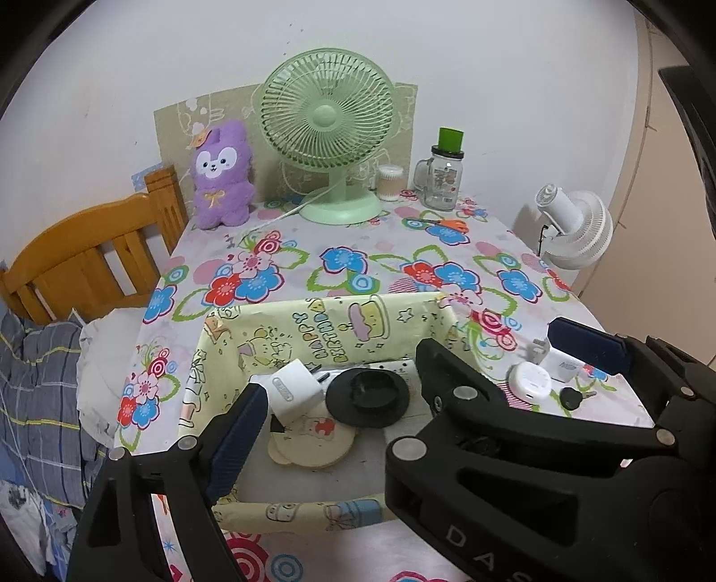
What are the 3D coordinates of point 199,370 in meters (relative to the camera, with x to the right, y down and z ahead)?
(-0.110, 0.039, 0.162)

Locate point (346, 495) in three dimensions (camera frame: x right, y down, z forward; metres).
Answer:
(-0.011, 0.145, 0.185)

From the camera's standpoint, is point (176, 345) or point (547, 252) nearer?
point (176, 345)

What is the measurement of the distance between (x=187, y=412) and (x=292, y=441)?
9.7 cm

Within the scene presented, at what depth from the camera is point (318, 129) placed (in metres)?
0.33

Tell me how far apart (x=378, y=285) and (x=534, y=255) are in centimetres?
35.0

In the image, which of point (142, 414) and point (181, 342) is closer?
point (142, 414)

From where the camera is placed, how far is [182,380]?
255mm

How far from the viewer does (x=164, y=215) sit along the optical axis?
47.9 cm

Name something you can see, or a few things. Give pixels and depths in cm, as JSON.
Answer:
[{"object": "white plug adapter", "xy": [292, 389], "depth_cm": 21.3}, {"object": "black key", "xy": [572, 395], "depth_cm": 24.8}, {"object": "black round disc", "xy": [368, 399], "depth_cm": 21.9}, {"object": "white charger", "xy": [559, 362], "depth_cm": 25.1}, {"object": "yellow cartoon-print box", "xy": [339, 329], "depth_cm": 22.7}, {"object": "bear-shaped card", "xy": [308, 442], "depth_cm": 20.7}]

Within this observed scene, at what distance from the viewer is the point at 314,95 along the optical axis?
299 mm

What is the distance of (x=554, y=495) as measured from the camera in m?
0.04

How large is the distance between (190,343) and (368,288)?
0.801 ft

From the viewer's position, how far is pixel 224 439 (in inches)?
2.91

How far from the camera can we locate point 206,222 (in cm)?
47.9

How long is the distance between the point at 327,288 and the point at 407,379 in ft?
0.58

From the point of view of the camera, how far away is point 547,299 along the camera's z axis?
372mm

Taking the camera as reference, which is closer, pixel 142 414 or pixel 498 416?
pixel 498 416
